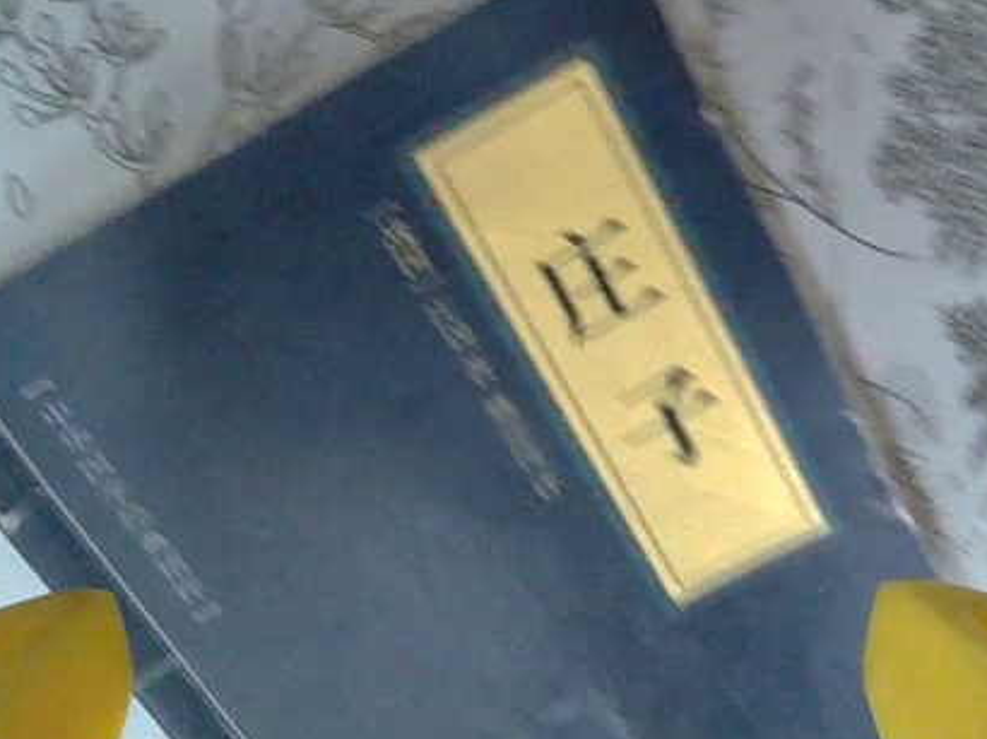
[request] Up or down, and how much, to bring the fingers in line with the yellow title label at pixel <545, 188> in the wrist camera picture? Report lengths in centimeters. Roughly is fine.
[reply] up by 2
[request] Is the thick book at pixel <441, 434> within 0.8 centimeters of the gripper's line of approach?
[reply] No
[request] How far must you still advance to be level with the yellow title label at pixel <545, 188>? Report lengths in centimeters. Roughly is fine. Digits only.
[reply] 7
